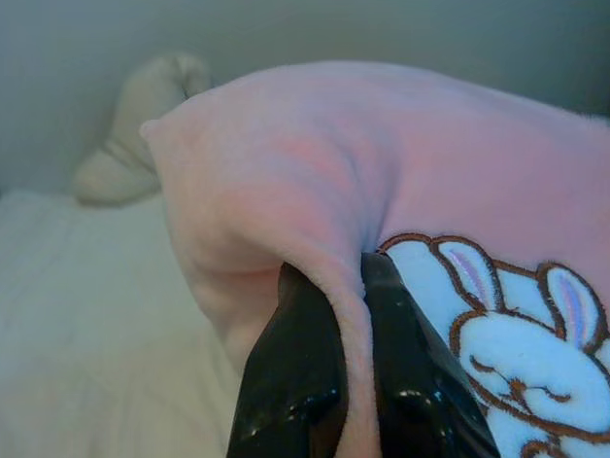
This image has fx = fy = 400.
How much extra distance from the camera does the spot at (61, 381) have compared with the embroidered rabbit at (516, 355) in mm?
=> 334 mm
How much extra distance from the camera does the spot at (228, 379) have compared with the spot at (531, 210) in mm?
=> 289 mm
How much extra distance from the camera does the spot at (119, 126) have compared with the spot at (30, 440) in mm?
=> 512 mm
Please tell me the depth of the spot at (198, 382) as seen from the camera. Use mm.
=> 411 mm
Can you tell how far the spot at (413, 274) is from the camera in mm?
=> 104 mm
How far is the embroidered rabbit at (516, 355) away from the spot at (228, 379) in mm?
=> 358 mm
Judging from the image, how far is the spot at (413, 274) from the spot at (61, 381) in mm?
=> 470 mm
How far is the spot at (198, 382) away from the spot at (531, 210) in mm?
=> 378 mm
